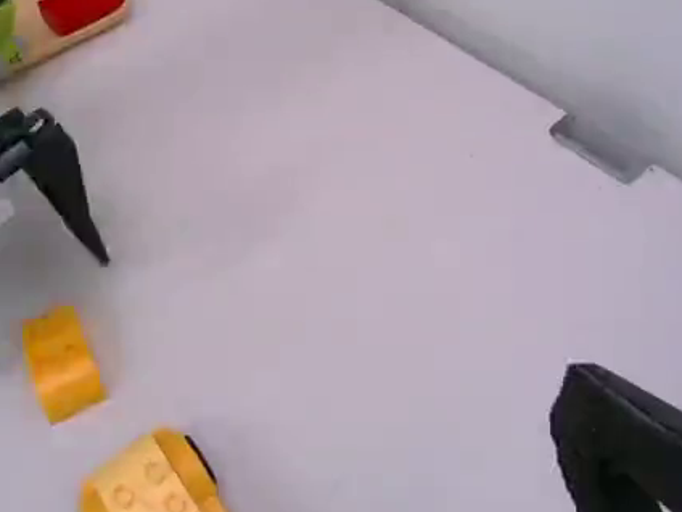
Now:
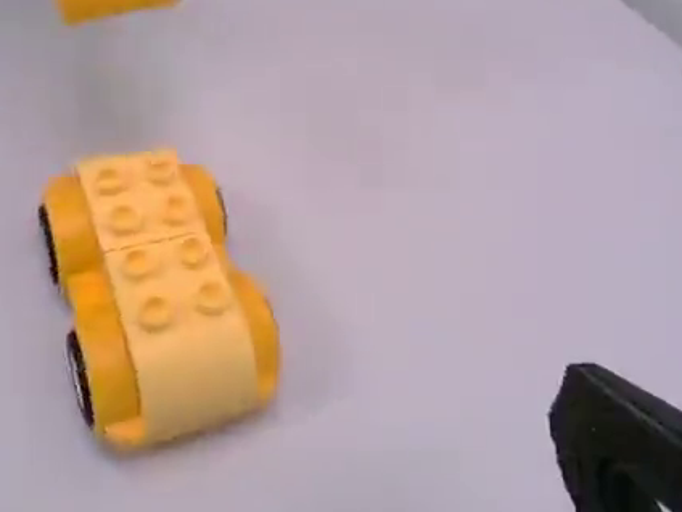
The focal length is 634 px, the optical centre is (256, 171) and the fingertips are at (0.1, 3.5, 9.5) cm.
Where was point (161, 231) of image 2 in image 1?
out of view
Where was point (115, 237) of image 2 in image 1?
out of view
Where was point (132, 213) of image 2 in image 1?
out of view
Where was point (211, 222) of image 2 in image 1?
[199, 492]
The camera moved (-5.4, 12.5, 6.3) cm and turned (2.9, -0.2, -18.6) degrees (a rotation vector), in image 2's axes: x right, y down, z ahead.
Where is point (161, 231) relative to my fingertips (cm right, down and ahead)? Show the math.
Same point in image 1: out of view, so can't triangulate
Depth ≈ 19.5 cm
Right of the camera = (x - centre x) × depth / focal length = (161 - 256) × 19.5 / 634 = -2.9 cm
Down from the camera = (y - centre y) × depth / focal length = (231 - 171) × 19.5 / 634 = 1.8 cm
From the fingertips = (right, down, depth) - fingertips = (-2.9, 1.8, 19.5) - (0.1, 3.5, 9.5) = (-3.0, -1.7, 10.0) cm
Between the fingers? no
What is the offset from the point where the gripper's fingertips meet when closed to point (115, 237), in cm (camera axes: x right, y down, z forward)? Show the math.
Same point in image 1: out of view, so can't triangulate
Depth ≈ 19.1 cm
Right of the camera = (x - centre x) × depth / focal length = (115 - 256) × 19.1 / 634 = -4.2 cm
Down from the camera = (y - centre y) × depth / focal length = (237 - 171) × 19.1 / 634 = 2.0 cm
From the fingertips = (right, down, depth) - fingertips = (-4.2, 2.0, 19.1) - (0.1, 3.5, 9.5) = (-4.3, -1.5, 9.6) cm
Between the fingers? no
